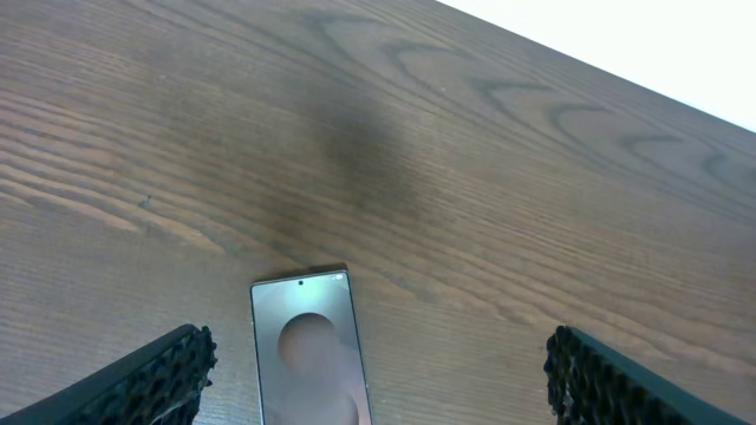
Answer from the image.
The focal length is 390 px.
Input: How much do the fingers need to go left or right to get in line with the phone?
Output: 2.0 inches left.
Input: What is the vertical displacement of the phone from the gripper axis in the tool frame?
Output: 6.1 inches down.
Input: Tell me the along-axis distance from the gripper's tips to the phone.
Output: 5.2 inches.
